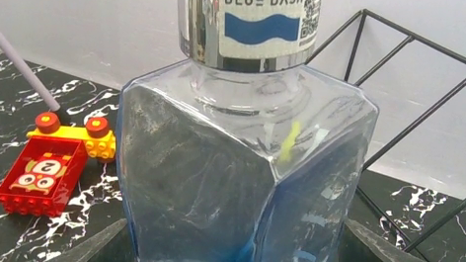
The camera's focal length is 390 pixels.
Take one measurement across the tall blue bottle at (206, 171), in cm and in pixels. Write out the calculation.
Actual size: about 7.2 cm
Opposite edges: (117, 143), (345, 215)
Apparent size = sqrt((345 - 117)^2 + (215 - 143)^2) = 239 px
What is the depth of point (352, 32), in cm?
46.7
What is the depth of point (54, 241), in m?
0.41
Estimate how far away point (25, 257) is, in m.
0.39
